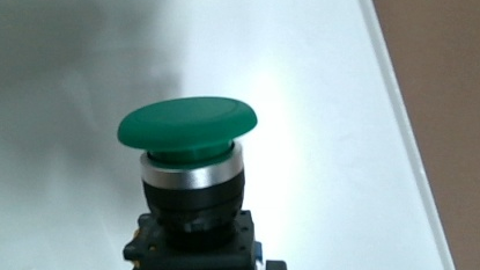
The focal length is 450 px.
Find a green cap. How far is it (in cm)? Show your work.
Pixel: (183, 132)
Edge pixels: (118, 137), (254, 126)
Size in pixels = √((254 − 118)² + (137 − 126)²) = 136 px
True size ≈ 3.7 cm
Depth = focal length × true size ÷ size in pixels = 450 × 3.7 ÷ 136 = 12.2 cm
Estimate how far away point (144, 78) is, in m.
0.233
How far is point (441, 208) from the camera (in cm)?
31.1
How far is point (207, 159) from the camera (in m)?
0.122
